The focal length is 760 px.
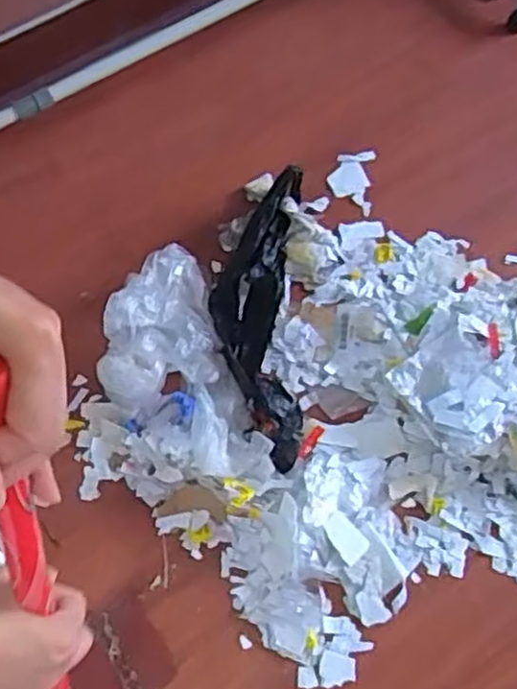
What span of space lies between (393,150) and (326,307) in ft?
1.51

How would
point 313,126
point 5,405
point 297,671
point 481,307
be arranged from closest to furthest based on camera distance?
point 5,405
point 297,671
point 481,307
point 313,126

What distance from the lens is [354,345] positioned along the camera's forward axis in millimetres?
1366

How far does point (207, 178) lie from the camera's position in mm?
1495

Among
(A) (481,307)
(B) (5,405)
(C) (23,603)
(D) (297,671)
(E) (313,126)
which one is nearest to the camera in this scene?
(B) (5,405)

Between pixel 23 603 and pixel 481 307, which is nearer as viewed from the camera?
pixel 23 603

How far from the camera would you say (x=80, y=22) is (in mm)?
1511

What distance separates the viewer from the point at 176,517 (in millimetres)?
1214

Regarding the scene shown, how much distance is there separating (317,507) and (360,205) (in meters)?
0.60

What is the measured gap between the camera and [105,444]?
49.33 inches

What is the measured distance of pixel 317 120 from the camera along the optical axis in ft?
5.36

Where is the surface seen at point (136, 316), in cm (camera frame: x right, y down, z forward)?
(-20.6, -4.6, 126.4)

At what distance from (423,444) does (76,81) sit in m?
0.85

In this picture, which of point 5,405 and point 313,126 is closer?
point 5,405

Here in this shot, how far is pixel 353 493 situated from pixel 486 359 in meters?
0.33

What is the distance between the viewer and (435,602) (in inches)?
47.26

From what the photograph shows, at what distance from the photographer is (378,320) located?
1380mm

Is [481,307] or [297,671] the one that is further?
[481,307]

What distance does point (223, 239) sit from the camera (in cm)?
143.1

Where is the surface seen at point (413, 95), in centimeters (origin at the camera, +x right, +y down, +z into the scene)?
(32.4, -52.5, 167.5)

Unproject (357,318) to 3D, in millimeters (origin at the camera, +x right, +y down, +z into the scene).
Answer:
(173, -45, 1384)

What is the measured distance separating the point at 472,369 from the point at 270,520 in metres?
0.43

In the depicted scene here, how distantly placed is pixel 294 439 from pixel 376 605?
286 mm
